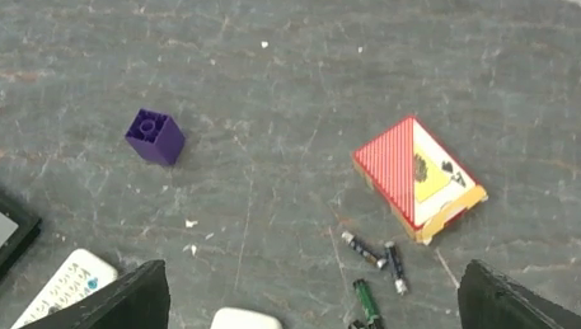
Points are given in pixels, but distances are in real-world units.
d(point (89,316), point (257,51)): 49 cm
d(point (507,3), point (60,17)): 49 cm
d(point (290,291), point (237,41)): 28 cm
